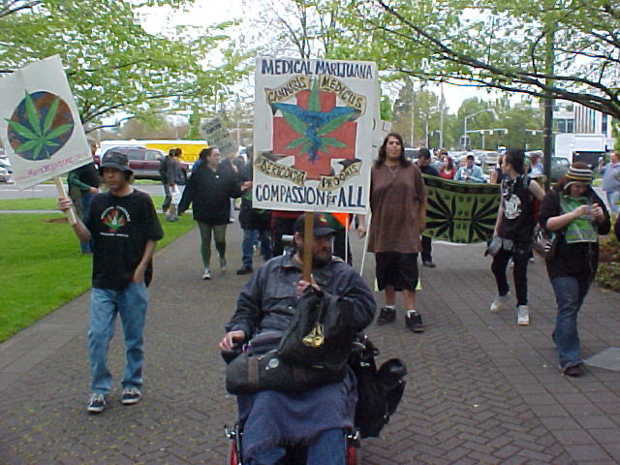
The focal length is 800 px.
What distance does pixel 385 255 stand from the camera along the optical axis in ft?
26.4

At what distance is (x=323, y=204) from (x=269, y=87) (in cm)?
74

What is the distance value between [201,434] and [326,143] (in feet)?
6.57

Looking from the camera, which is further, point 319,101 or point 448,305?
point 448,305

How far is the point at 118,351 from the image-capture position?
23.4 feet

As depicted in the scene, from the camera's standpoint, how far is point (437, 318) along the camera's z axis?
334 inches

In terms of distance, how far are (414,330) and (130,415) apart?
3224mm

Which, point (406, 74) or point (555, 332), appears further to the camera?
point (406, 74)

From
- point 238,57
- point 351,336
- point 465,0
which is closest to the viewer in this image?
point 351,336

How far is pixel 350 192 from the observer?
466cm

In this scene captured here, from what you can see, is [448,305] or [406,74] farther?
[406,74]

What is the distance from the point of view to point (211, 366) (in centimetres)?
663

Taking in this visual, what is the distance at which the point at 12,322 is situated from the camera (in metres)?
8.37

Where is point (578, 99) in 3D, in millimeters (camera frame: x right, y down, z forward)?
(3648, -1807, 10859)

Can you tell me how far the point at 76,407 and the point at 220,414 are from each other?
41.3 inches

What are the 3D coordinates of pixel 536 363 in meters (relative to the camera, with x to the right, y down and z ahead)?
(1.87, 1.09, 6.63)

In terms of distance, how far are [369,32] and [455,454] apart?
720 centimetres

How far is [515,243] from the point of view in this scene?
26.5 feet

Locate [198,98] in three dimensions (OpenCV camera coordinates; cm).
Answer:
(-240, -288, 1719)

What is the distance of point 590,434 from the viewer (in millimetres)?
4996

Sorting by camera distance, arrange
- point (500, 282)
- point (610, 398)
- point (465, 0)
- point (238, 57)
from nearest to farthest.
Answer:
point (610, 398)
point (500, 282)
point (465, 0)
point (238, 57)

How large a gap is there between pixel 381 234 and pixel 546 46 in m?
4.14

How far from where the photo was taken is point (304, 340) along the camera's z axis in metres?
3.90
